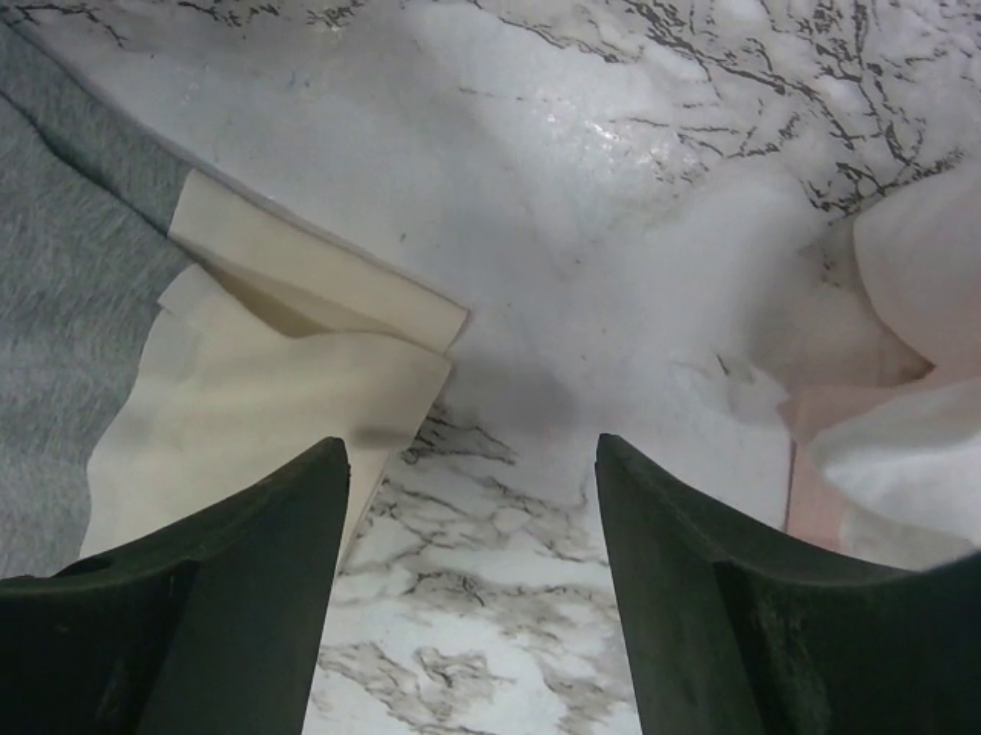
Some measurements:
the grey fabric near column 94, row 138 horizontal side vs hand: Left.
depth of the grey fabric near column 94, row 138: 13.9 cm.
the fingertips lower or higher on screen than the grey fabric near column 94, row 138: Lower.
